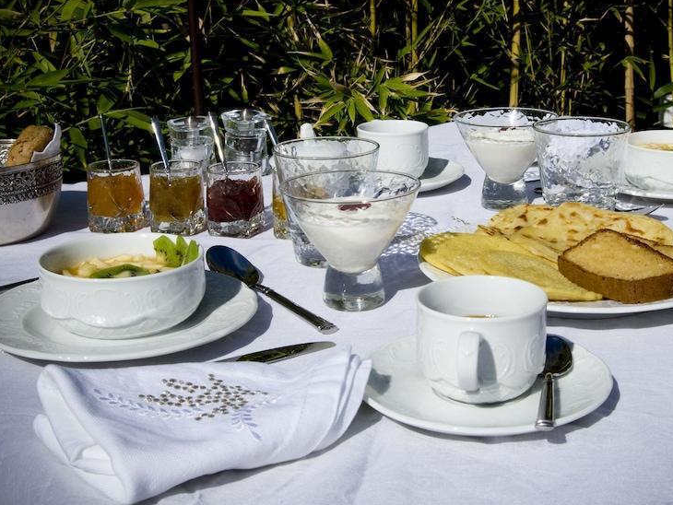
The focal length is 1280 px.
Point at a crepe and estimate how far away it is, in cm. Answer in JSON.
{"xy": [575, 223], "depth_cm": 133.0}
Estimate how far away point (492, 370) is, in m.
0.96
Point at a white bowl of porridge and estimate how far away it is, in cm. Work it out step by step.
Location: (117, 286)
Edge pixels: (41, 284), (204, 289)
Size in pixels = √((204 - 41)² + (289 - 284)²) = 163 px
True size ≈ 13.8 cm
Depth = focal length × true size / size in pixels = 1280 × 13.8 / 163 = 108.4 cm
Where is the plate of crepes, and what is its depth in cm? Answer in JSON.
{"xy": [576, 258], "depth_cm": 118.8}
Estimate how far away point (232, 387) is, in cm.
99.9
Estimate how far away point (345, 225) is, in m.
1.14
